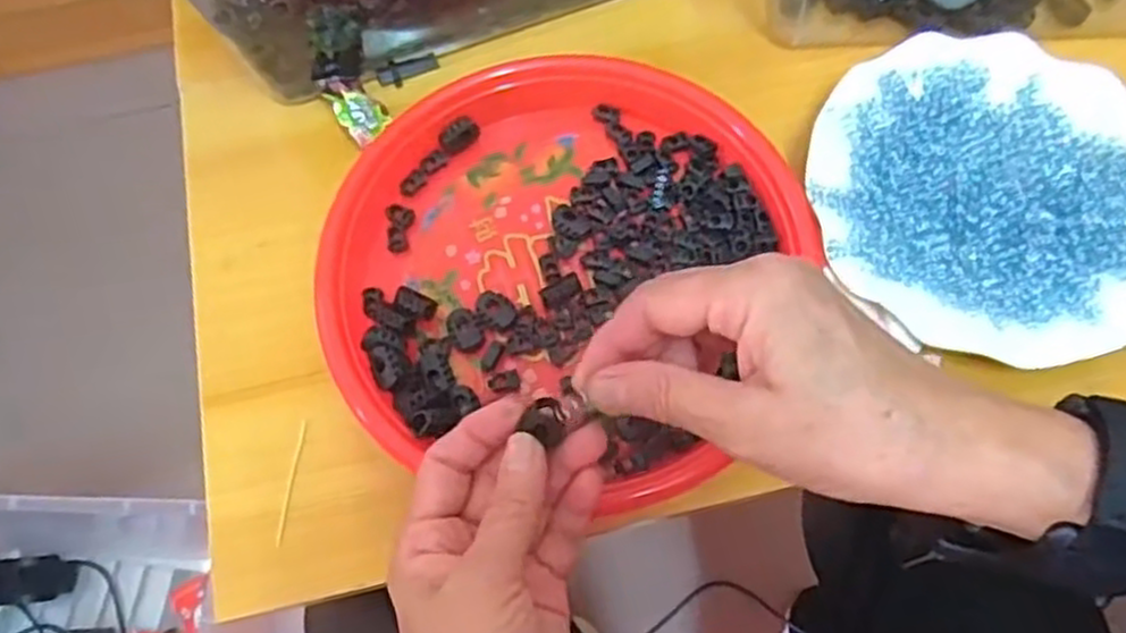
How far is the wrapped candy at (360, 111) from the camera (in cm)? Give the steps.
Endpoints: (328, 83), (376, 138)
Physical span ≈ 4.0 cm
Span in the image = √((376 - 328)² + (138 - 83)²) = 73 px
Focal length ≈ 840 px
Distance from the camera = focal length · physical span / span in the image = 840 · 4.0 / 73 = 46.0 cm
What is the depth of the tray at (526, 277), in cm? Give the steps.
Endpoints: (315, 262), (822, 259)
Physical span ≈ 25.7 cm
Span in the image = √((822 - 315)² + (262 - 259)²) = 507 px
Distance from the camera = focal length · physical span / span in the image = 840 · 25.7 / 507 = 42.6 cm
